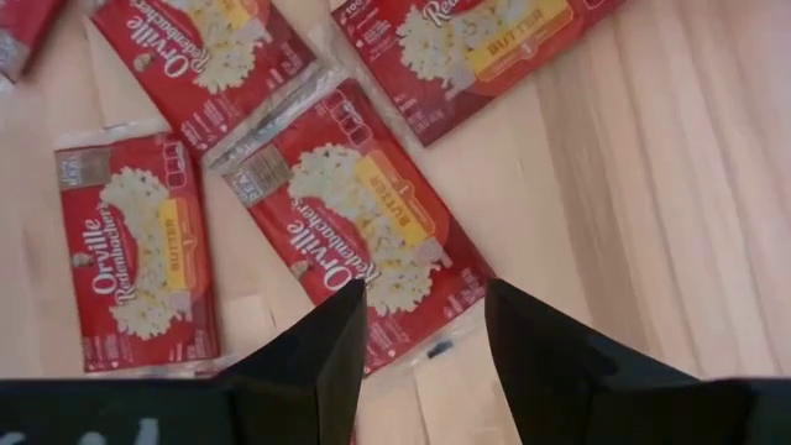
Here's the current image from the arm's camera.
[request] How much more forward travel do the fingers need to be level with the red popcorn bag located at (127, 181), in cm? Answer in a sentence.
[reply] I'd say 16.9 cm.
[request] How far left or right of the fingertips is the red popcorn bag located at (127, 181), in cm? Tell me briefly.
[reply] 19.2 cm left or so.
